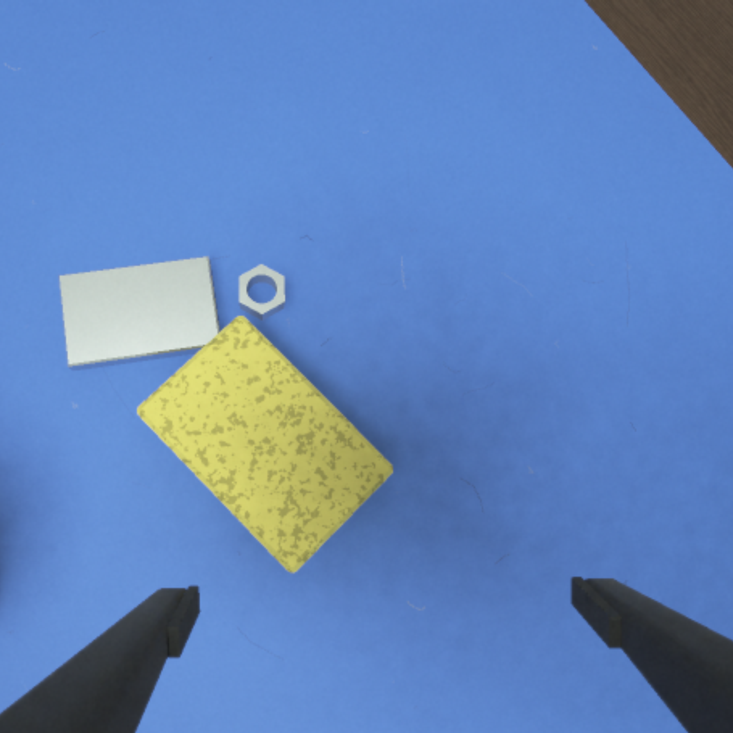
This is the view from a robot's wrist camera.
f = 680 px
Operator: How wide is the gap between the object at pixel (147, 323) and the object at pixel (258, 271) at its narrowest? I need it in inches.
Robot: 0.4 inches
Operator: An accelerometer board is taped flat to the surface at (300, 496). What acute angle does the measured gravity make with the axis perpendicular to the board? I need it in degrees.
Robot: 0 degrees
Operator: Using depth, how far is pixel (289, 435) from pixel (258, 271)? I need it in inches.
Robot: 3.0 inches
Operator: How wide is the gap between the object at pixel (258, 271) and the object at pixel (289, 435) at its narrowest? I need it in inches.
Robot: 0.4 inches
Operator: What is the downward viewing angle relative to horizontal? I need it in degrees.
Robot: 75 degrees
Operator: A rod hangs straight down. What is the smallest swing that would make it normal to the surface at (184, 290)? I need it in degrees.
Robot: 0 degrees
